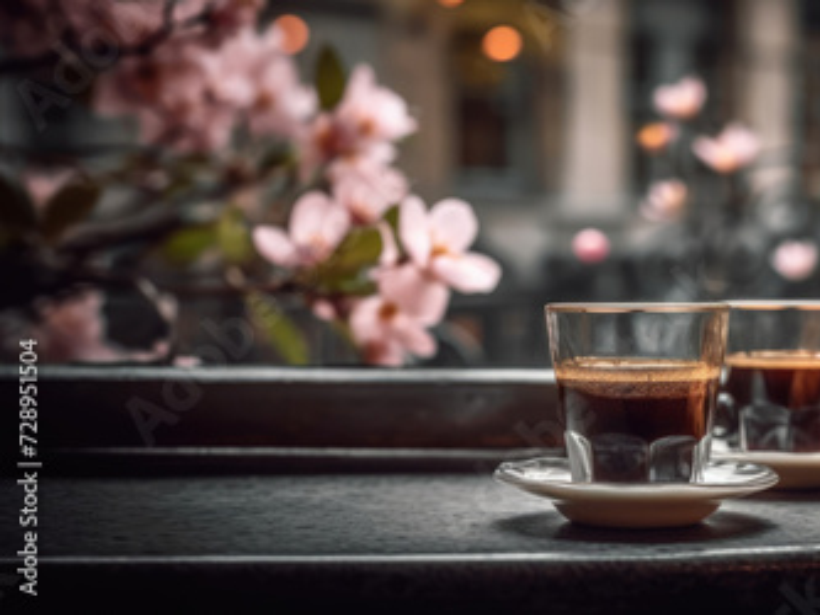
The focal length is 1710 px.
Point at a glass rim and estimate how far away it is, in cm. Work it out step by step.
Position in the image: (636, 306)
Endpoints: (545, 308), (727, 308)
Span in the image = 727 − 545 = 182 px
Physical span ≈ 8.3 cm
Depth = focal length × physical span / span in the image = 1710 × 8.3 / 182 = 78.0 cm
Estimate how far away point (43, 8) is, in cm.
92.3
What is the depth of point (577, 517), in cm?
75.9
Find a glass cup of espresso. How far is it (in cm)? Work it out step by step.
Position in the image: (636, 387)
Endpoints: (636, 303), (639, 480)
Span in the image = √((639 − 636)² + (480 − 303)²) = 177 px
Physical span ≈ 8.2 cm
Depth = focal length × physical span / span in the image = 1710 × 8.2 / 177 = 79.2 cm
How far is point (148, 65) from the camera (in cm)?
95.5
